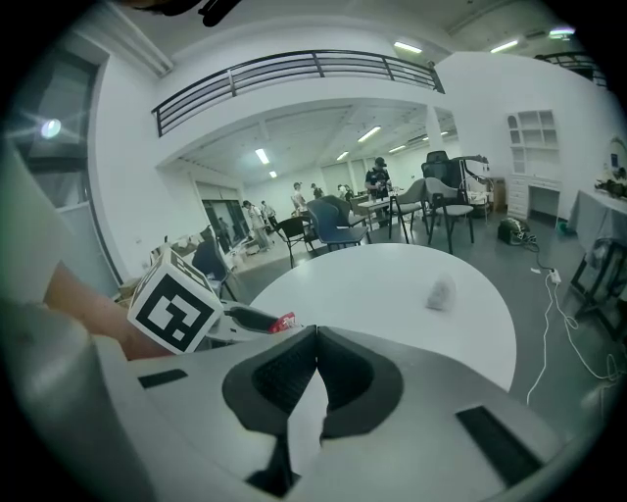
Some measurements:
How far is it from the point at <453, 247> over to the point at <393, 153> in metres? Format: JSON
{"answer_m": 5.04}
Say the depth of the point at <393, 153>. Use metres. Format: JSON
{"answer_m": 4.60}
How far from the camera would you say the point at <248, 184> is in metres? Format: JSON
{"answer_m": 4.98}
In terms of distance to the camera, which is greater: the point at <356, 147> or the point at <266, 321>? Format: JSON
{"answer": "point at <356, 147>"}
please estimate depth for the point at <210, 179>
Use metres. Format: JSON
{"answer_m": 3.55}
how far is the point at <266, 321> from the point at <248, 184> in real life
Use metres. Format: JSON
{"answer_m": 6.02}
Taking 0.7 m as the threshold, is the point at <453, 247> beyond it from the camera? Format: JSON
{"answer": true}
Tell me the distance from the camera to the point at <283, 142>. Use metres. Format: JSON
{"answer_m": 3.45}
